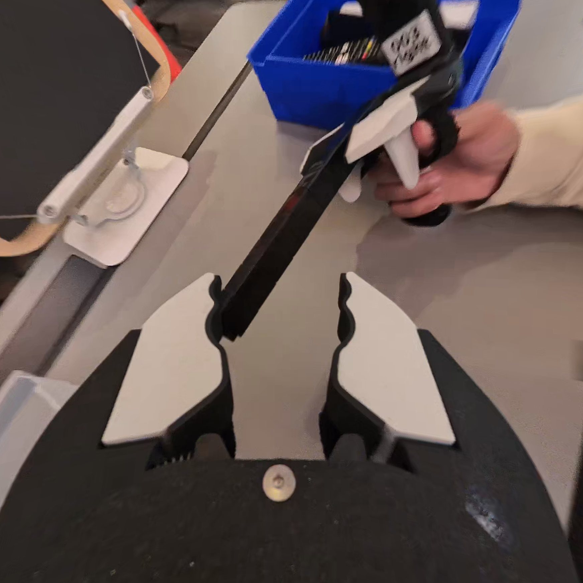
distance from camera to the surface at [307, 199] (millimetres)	168
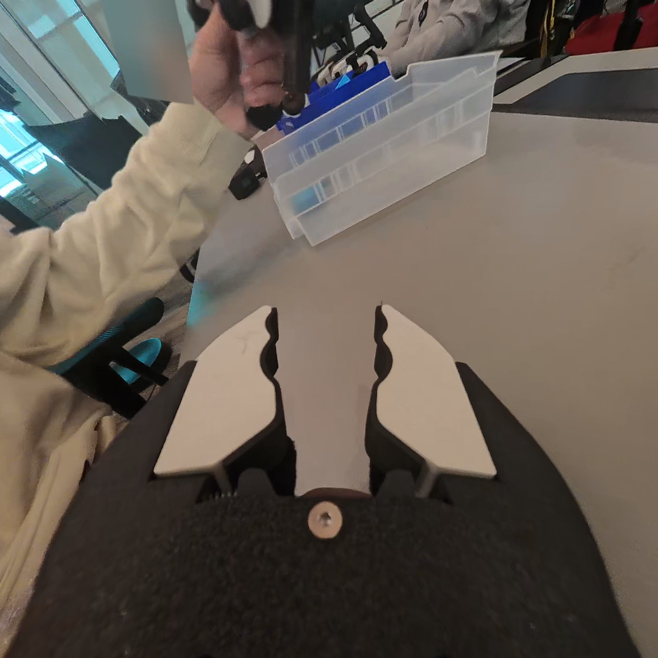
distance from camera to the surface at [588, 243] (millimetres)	220
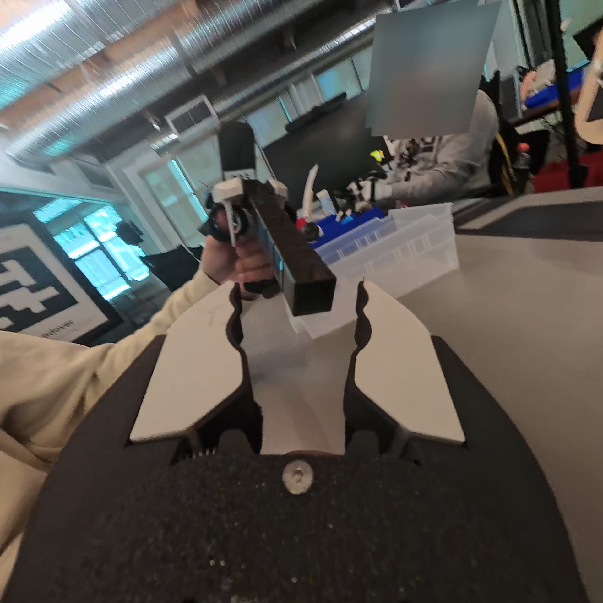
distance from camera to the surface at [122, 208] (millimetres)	4503
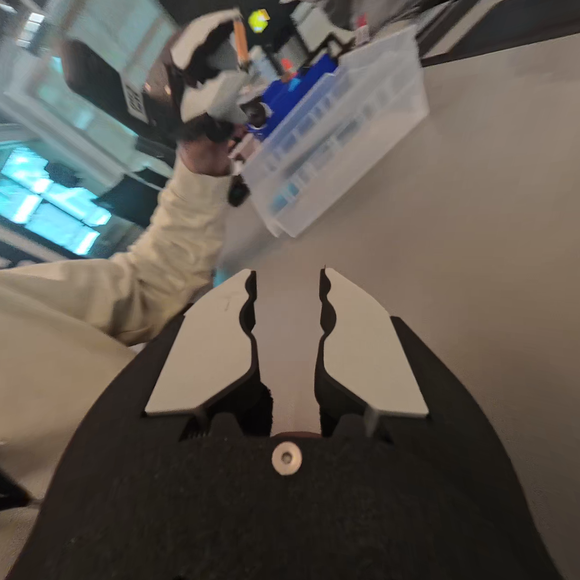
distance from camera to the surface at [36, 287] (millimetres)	363
